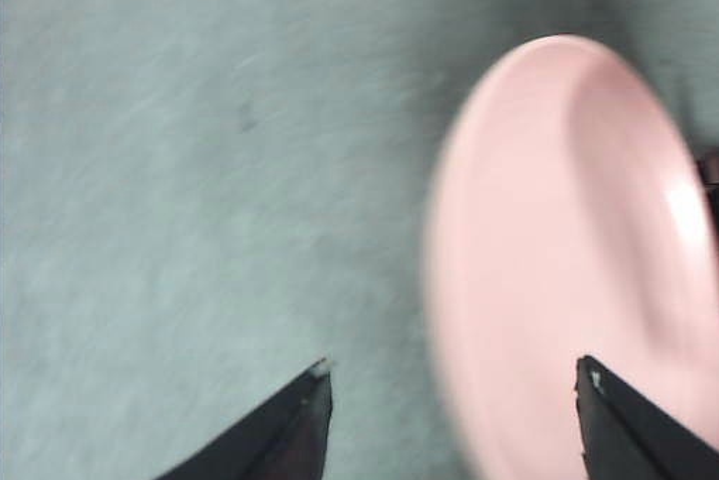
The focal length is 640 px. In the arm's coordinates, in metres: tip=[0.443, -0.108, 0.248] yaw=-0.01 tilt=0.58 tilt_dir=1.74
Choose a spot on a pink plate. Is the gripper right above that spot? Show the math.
Pink plate: pixel (573, 249)
Where the gripper would land: (494, 373)
Offset right in the image ≈ 0.031 m
Offset up in the image ≈ 0.050 m
Image right, in the arm's axes = (cos(yaw), sin(yaw)) = (cos(-0.01), sin(-0.01)) = (1.000, -0.010)
Image up, in the arm's axes = (-sin(yaw), cos(yaw)) = (0.010, 1.000)
Move = offset right · image right + offset up · image up = 0.031 · (1.000, -0.010) + 0.050 · (0.010, 1.000) = (0.032, 0.050) m
Goal = tip + move = (0.443, -0.108) + (0.032, 0.050) = (0.475, -0.058) m
Length of the move = √(0.032² + 0.050²) = 0.059 m
Lined up (within 0.02 m)? 0.059 ≥ 0.02, so no
